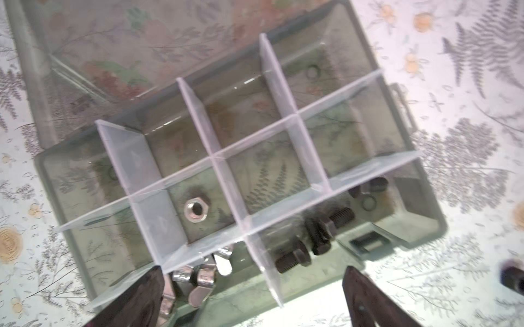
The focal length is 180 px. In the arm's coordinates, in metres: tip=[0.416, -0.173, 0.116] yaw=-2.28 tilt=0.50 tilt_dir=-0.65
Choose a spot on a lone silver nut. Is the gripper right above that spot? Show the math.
Lone silver nut: pixel (196, 210)
Going straight down, the gripper lands at: (259, 221)
Offset right in the image ≈ -0.067 m
Offset up in the image ≈ 0.012 m
Image right, in the arm's axes = (cos(yaw), sin(yaw)) = (cos(-2.28), sin(-2.28)) = (-0.651, -0.759)
Image up, in the arm's axes = (-sin(yaw), cos(yaw)) = (0.759, -0.651)
Move = offset right × image right + offset up × image up = -0.067 × (-0.651, -0.759) + 0.012 × (0.759, -0.651) = (0.053, 0.043) m
Goal = tip + move = (0.416, -0.173) + (0.053, 0.043) = (0.469, -0.130) m
Length of the move = √(0.053² + 0.043²) = 0.068 m
Lined up (within 0.02 m)? 0.068 ≥ 0.02, so no
